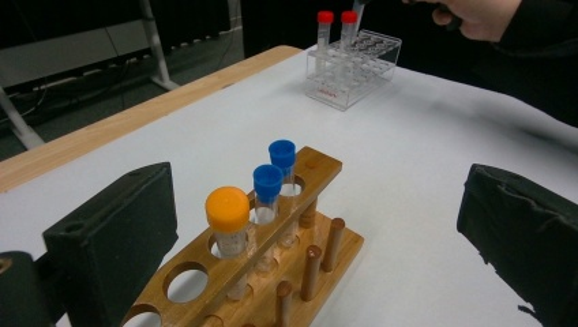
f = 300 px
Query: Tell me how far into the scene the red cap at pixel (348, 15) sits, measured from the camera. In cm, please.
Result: 41 centimeters
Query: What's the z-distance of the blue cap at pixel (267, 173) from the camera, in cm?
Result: 16 centimeters
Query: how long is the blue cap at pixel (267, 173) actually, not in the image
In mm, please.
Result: 21 millimeters
